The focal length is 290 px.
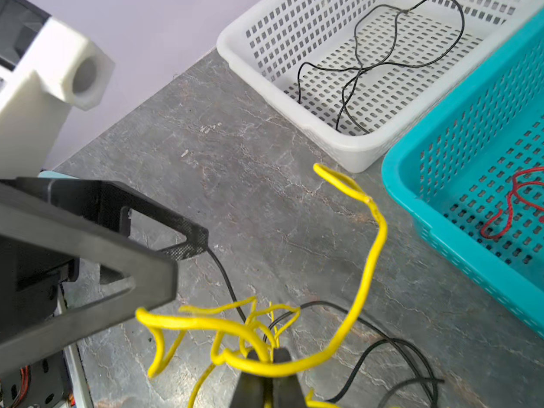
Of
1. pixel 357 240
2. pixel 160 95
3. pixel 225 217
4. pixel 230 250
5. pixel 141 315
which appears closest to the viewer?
pixel 141 315

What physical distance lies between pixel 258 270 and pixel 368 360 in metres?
0.136

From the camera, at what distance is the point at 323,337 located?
28.5 cm

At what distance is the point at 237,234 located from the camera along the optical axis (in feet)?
1.176

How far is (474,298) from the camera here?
27.2 cm

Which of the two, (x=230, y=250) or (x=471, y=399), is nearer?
(x=471, y=399)

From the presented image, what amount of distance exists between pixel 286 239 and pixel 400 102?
0.740 ft

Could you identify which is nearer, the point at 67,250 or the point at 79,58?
the point at 67,250

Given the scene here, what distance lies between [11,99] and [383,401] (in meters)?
0.314

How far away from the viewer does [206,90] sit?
496mm

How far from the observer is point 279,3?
39.0cm

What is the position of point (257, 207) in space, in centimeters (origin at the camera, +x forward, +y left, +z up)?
(36.9, 1.8, -0.4)

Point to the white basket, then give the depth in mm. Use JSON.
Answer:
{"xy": [299, 107], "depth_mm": 282}

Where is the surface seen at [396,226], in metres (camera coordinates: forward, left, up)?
(0.317, -0.134, -0.022)

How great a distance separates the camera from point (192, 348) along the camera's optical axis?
12.14 inches

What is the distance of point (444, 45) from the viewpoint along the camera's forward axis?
0.408 meters

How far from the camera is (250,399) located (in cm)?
7.1

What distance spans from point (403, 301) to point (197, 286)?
8.65 inches
